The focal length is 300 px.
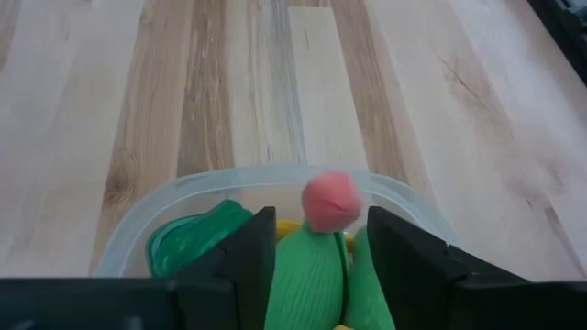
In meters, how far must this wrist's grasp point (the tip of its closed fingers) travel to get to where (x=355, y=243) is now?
0.05

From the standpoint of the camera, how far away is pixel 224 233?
0.14 metres

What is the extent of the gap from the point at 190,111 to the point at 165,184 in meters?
0.06

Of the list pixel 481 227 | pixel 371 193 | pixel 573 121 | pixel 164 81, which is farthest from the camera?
pixel 573 121

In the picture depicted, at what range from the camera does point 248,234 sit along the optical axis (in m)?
0.08

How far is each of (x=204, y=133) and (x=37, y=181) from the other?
106 mm

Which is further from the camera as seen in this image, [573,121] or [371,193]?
[573,121]

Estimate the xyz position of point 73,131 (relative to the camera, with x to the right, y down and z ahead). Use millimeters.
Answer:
(-152, -24, 204)

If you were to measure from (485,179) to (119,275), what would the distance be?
23.7cm

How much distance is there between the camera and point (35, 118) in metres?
0.20

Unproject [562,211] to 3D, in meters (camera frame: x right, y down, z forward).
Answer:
(0.192, 0.032, 0.212)

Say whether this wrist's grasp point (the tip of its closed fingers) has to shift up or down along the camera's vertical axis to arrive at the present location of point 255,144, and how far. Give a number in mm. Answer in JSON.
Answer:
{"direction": "up", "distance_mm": 35}

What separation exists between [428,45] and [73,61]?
30.4 cm

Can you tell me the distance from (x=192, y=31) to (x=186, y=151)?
0.393 feet

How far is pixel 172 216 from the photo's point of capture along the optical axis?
0.464ft

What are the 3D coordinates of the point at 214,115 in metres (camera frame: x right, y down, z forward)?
(-0.060, -0.038, 0.221)

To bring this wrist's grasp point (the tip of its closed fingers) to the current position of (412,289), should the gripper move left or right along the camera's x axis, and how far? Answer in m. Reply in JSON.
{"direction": "right", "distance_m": 0.019}

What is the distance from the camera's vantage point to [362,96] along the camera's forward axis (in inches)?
9.57

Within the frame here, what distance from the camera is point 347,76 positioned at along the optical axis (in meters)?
0.25

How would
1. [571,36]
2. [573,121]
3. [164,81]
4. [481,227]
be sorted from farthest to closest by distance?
1. [571,36]
2. [573,121]
3. [164,81]
4. [481,227]

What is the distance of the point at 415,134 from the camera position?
0.757 feet

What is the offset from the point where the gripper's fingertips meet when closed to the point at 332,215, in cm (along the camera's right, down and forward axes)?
(0.5, 0.2, 1.4)

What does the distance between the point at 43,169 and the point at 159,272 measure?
0.420ft

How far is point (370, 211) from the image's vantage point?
0.10m

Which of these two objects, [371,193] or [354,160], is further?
[354,160]

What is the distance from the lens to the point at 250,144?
21.3cm

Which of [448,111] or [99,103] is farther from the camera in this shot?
[448,111]
